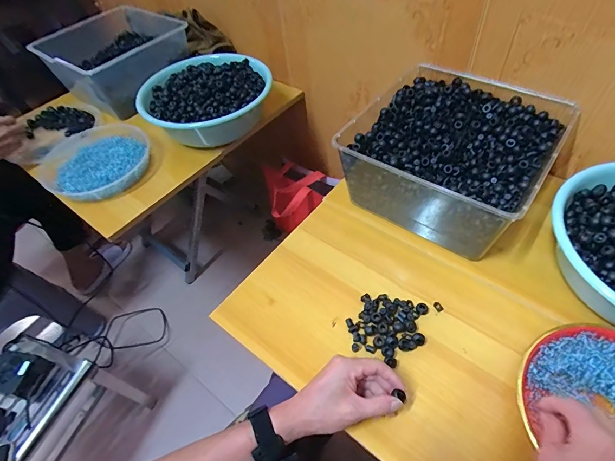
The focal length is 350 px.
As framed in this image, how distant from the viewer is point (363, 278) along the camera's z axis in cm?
55.2

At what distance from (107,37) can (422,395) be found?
1184 millimetres

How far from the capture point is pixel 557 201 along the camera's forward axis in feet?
1.642

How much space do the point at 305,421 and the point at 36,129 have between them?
97.8 cm

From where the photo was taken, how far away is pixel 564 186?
511 millimetres

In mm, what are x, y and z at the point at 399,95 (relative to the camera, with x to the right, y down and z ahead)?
(166, -243, 634)

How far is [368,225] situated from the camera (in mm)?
661

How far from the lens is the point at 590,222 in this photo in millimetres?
484

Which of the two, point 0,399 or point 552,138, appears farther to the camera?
point 0,399

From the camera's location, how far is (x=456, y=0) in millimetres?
565

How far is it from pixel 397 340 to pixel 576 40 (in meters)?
0.503

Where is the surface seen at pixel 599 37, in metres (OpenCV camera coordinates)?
(0.408, -0.269, 0.484)

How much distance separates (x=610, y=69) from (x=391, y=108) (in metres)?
0.316

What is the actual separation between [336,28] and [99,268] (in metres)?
1.060

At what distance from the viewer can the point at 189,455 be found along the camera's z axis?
37.2 centimetres

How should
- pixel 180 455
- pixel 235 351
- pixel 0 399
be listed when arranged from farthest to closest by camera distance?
pixel 235 351 → pixel 0 399 → pixel 180 455

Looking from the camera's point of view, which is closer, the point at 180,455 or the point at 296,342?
the point at 180,455

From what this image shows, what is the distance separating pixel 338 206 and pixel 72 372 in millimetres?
638

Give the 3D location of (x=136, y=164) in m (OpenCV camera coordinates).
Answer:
(-0.359, -0.137, 0.752)

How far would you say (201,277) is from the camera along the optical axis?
3.853ft

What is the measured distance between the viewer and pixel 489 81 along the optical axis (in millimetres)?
607

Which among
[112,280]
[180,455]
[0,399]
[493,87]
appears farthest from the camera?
[112,280]

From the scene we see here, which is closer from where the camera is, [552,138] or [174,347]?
[552,138]
